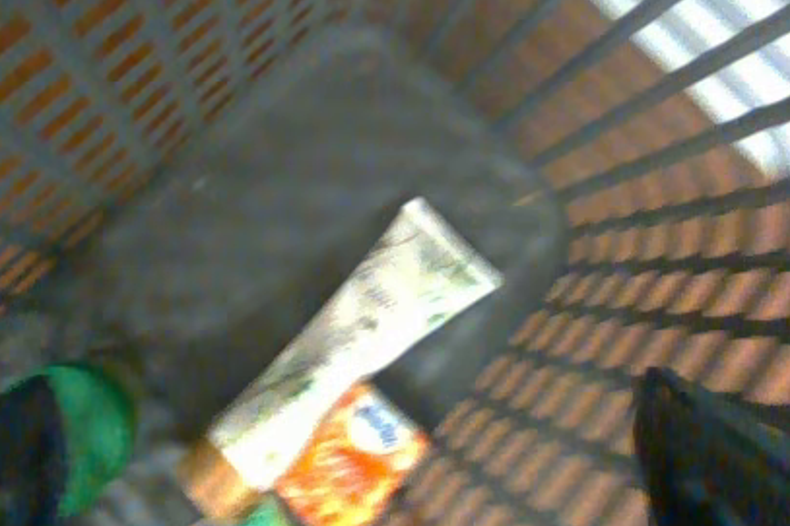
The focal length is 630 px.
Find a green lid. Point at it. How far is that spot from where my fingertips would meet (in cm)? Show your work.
Where the fingertips would meet: pixel (347, 407), depth ≈ 9.5 cm
Green lid: pixel (94, 404), depth ≈ 29.0 cm
Forward = object depth - fingertip depth = 29.0 - 9.5 = 19.5 cm
Right of the fingertips ≈ -11.9 cm
Down from the fingertips ≈ 6.9 cm
Straight-line distance = √(forward² + right² + down²) = √(19.5² + (-11.9)² + 6.9²) = 23.9 cm
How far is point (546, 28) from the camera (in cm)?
32.1
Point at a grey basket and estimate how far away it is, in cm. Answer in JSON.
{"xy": [263, 16], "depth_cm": 32.5}
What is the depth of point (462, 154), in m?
0.423
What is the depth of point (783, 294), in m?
0.242
